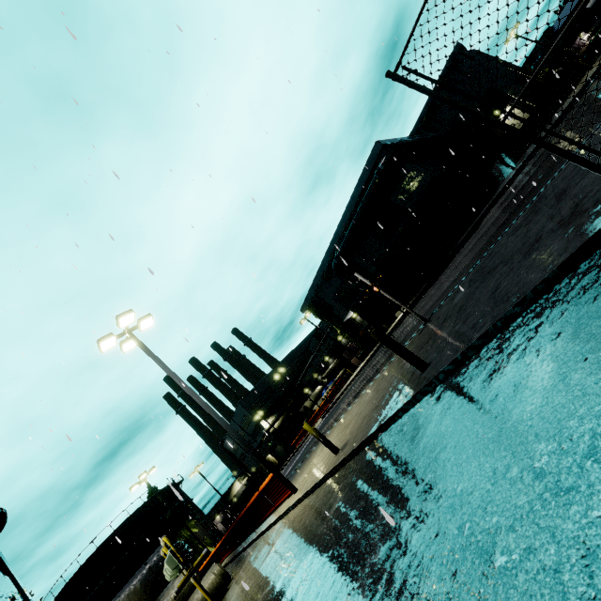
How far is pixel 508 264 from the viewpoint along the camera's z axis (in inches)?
209

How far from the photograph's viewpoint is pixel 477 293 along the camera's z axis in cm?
598

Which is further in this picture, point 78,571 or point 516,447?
point 78,571

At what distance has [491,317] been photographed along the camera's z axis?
4.18m

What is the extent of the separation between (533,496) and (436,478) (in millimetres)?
1309

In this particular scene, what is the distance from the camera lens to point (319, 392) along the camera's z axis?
56.7 meters

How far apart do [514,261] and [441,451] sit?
3.61 meters

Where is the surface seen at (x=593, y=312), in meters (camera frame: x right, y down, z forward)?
(2.40, 0.10, 2.47)

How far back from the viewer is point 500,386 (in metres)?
3.02

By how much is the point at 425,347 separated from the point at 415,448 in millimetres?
3516

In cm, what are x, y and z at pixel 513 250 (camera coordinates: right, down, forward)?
(403, -95, 569)

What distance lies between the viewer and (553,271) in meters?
3.36

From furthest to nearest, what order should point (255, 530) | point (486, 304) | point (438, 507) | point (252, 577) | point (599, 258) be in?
1. point (255, 530)
2. point (252, 577)
3. point (486, 304)
4. point (599, 258)
5. point (438, 507)

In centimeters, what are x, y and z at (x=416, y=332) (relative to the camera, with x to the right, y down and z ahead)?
(398, 111, 1030)

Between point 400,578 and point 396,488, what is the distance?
1282 millimetres

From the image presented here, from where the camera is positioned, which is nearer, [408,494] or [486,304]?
[408,494]

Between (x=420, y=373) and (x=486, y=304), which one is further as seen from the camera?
(x=420, y=373)

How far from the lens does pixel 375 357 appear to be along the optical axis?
28094 millimetres

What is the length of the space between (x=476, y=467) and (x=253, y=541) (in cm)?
1579

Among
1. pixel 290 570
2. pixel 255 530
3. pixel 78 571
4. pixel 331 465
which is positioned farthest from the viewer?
pixel 78 571

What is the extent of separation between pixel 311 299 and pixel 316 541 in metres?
33.9

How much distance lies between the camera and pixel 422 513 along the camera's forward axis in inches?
109

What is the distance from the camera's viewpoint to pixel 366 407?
30.7 ft
